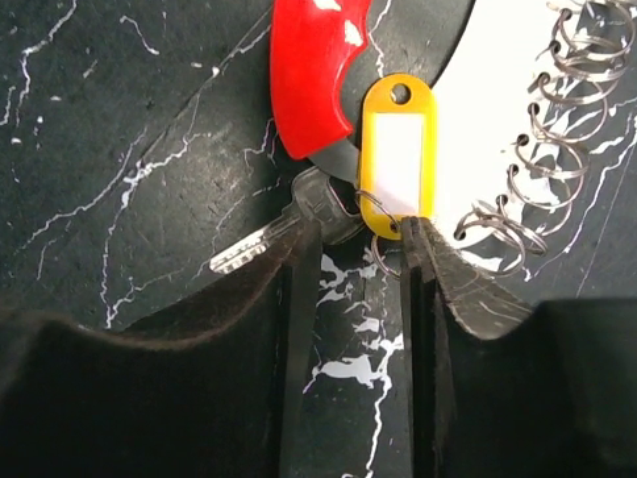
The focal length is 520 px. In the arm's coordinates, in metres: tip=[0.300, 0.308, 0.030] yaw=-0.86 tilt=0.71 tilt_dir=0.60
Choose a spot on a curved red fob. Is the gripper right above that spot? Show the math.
Curved red fob: pixel (328, 4)
Where the gripper would land: (358, 220)
Error right in the picture: about -0.008 m
Error up in the picture: about 0.061 m
Picture right, in the arm's axes = (cos(yaw), sin(yaw)) = (cos(-0.86), sin(-0.86)) = (0.652, -0.758)
Picture up, in the arm's axes = (-sin(yaw), cos(yaw)) = (0.758, 0.652)
Move = error right * picture right + error up * picture up = -0.008 * (0.652, -0.758) + 0.061 * (0.758, 0.652) = (0.041, 0.046) m
Target = tip + move = (0.300, 0.308) + (0.041, 0.046) = (0.341, 0.354) m
Length of the move = sqrt(0.041^2 + 0.046^2) = 0.062 m
Lined up (within 0.02 m)? 0.062 >= 0.02, so no
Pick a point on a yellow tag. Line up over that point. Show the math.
Yellow tag: pixel (395, 156)
Where the gripper would land: (358, 220)
Error right in the picture: about 0.011 m
Error up in the picture: about 0.019 m
Picture right, in the arm's axes = (cos(yaw), sin(yaw)) = (cos(-0.86), sin(-0.86)) = (0.652, -0.758)
Picture up, in the arm's axes = (-sin(yaw), cos(yaw)) = (0.758, 0.652)
Move = error right * picture right + error up * picture up = 0.011 * (0.652, -0.758) + 0.019 * (0.758, 0.652) = (0.022, 0.004) m
Target = tip + move = (0.300, 0.308) + (0.022, 0.004) = (0.322, 0.312) m
Length of the move = sqrt(0.022^2 + 0.004^2) = 0.022 m
Lined up already (within 0.02 m)? 0.022 >= 0.02, so no
